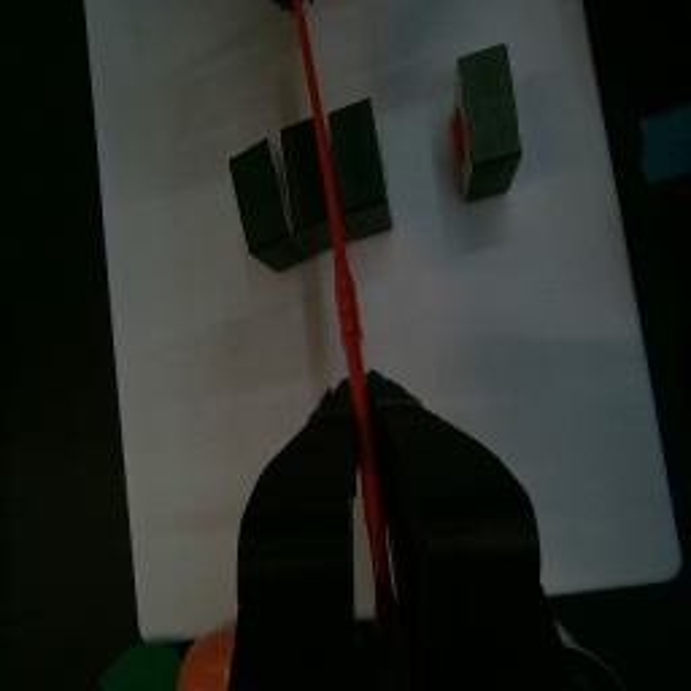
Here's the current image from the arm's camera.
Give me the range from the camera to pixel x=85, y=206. 25.9 centimeters.
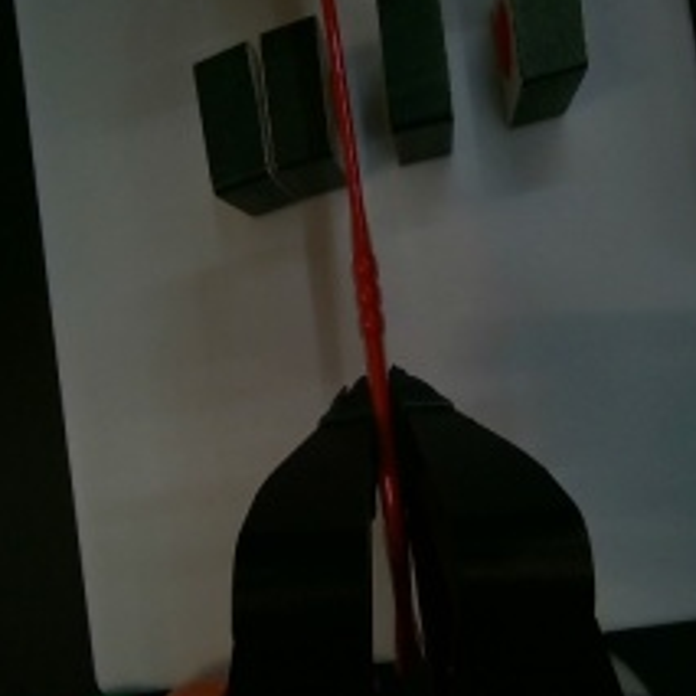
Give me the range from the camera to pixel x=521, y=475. 8.3 centimeters.
